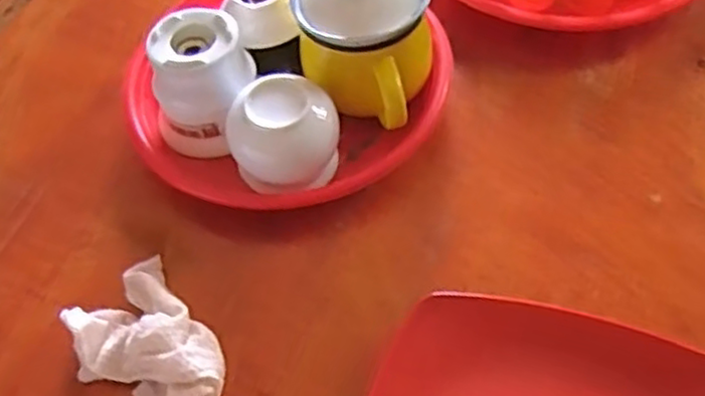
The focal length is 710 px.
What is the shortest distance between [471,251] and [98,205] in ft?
0.859

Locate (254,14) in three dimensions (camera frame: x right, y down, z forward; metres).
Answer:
(-0.073, -0.138, 0.530)

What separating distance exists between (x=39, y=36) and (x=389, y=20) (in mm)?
337

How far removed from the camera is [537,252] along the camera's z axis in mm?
452

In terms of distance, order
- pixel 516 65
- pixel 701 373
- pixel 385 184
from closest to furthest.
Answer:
1. pixel 701 373
2. pixel 385 184
3. pixel 516 65

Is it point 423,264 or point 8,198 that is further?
point 8,198

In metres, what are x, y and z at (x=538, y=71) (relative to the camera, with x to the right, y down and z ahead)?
(0.142, -0.097, 0.533)

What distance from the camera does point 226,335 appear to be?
44.1 cm

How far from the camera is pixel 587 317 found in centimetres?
41.6

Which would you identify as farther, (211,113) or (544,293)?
(211,113)

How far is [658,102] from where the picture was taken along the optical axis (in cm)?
51.4

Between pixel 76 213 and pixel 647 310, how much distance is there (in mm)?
384

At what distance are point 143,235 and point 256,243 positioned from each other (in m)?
0.078

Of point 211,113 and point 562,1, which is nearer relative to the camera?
point 211,113

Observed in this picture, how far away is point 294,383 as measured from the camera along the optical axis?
0.423 meters

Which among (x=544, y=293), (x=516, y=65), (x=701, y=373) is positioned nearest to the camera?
(x=701, y=373)

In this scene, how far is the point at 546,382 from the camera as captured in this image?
1.320ft

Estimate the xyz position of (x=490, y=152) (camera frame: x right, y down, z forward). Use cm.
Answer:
(9.6, -3.2, 48.9)

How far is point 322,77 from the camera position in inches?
19.44

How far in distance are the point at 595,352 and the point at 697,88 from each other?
0.768 ft

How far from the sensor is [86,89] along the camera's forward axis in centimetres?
57.4

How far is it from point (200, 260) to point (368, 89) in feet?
0.539

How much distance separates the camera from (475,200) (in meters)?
0.471
